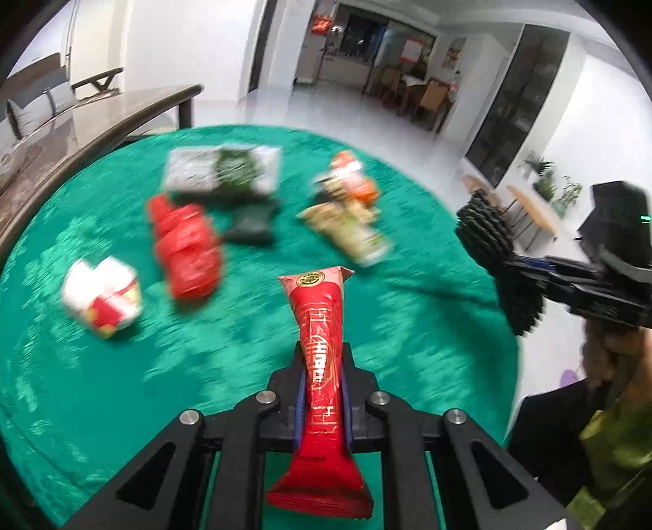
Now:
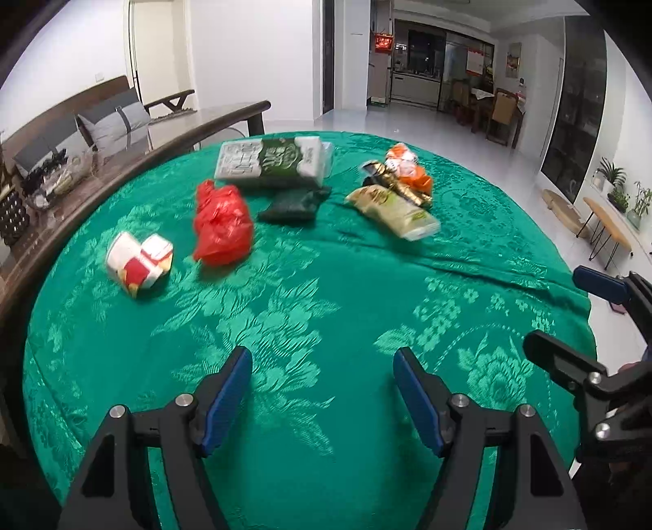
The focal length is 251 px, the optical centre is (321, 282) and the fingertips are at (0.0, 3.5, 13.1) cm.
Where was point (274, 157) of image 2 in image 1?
[229, 169]
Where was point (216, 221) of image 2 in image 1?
[187, 250]
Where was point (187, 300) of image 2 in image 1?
[169, 337]
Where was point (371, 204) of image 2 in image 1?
[327, 224]
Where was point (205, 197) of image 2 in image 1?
[167, 218]
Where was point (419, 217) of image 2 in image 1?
[378, 241]
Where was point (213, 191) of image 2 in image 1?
[174, 212]
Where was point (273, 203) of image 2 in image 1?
[233, 222]
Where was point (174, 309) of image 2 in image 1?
[157, 348]
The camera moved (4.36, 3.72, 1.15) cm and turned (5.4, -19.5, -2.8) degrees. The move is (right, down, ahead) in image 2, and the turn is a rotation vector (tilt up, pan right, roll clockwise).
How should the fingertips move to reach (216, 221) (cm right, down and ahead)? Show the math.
In image 1: (187, 250)
Lens distortion: large, but it has little effect on this depth
Without the rotation = (187, 250) rotated by (-5.4, 19.5, 2.8) degrees = (285, 272)
Disparity in x = 285 − 216 = 69 px
Pixels from centre = 285 − 321 = -36 px
Depth = (focal length × move right − pixels from centre × move ahead) ÷ disparity = (251 × 4.36 − (-36) × 1.15) ÷ 69 = (1094.36 − (-41.4)) ÷ 69 = 1135.76 ÷ 69 = 16.5 cm
Right of the camera ≈ -7.5 cm
Down from the camera ≈ -4.4 cm
Offset = (right, down, depth) − fingertips = (-7.5, -4.4, 16.5) − (0.0, 3.5, 13.1) = (-7.5, -7.9, 3.4) cm
Between the fingers? no
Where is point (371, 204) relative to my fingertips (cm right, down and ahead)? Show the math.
In image 1: (327, 224)
Lens distortion: small
Without the rotation = (327, 224) rotated by (-5.4, 19.5, 2.8) degrees = (418, 248)
Disparity in x = 418 − 371 = 47 px
Pixels from centre = 418 − 321 = 97 px
Depth = (focal length × move right − pixels from centre × move ahead) ÷ disparity = (251 × 4.36 − 97 × 1.15) ÷ 47 = (1094.36 − 111.55) ÷ 47 = 982.81 ÷ 47 = 20.9 cm
Right of the camera ≈ 4.3 cm
Down from the camera ≈ -6.8 cm
Offset = (right, down, depth) − fingertips = (4.3, -6.8, 20.9) − (0.0, 3.5, 13.1) = (4.3, -10.3, 7.8) cm
Between the fingers? no
